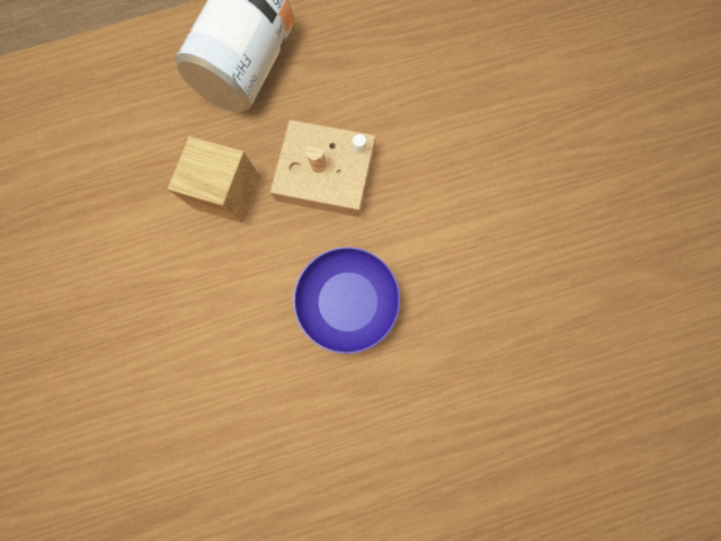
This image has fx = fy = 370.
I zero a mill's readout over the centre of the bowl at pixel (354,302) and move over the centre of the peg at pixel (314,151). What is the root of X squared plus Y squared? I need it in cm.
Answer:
around 13.2 cm
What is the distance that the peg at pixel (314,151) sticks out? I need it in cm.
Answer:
around 2.7 cm
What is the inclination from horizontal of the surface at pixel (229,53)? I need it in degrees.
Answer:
around 34°
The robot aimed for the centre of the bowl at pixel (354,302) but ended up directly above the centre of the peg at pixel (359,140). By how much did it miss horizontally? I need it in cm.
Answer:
around 14.6 cm
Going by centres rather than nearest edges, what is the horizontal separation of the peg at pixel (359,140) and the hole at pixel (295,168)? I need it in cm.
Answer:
around 6.4 cm
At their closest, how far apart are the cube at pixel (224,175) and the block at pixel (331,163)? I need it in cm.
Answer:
around 2.2 cm
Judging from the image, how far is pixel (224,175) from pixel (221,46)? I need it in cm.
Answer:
around 11.3 cm
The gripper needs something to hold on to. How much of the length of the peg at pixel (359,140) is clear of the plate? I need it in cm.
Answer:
around 1.5 cm
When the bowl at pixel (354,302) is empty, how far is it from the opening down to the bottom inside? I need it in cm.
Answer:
around 2.4 cm
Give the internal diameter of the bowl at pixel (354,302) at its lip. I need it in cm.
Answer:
around 9.2 cm
